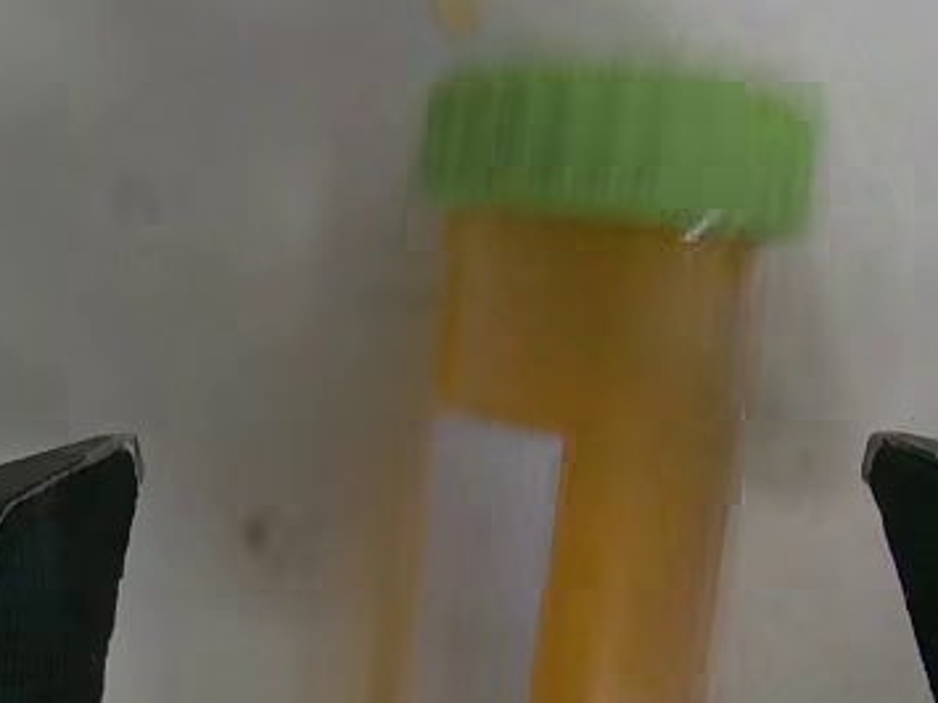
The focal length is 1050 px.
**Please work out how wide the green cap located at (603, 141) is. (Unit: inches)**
Close to 0.5 in.

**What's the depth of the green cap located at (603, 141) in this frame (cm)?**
About 8.6 cm.

